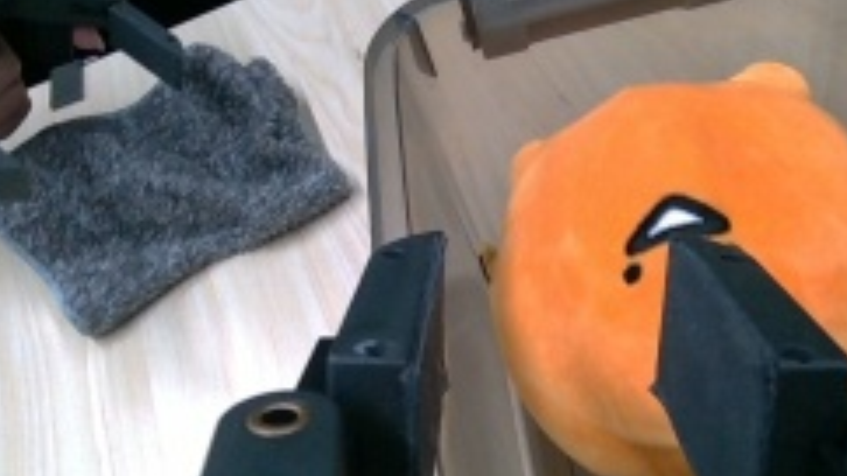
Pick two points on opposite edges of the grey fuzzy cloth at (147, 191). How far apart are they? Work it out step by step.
True size: about 14.9 cm
Edge pixels: (30, 258), (298, 106)
Size in the image = sqrt((298 - 30)^2 + (258 - 106)^2) = 308 px
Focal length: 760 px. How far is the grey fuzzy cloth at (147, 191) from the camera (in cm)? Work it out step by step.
Depth = focal length * true size / size in the image = 760 * 14.9 / 308 = 36.8 cm
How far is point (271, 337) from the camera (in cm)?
34.1
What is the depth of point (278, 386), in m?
0.324
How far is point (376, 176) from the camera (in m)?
0.204
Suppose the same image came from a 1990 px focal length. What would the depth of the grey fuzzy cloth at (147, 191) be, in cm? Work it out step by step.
Depth = focal length * true size / size in the image = 1990 * 14.9 / 308 = 96.3 cm
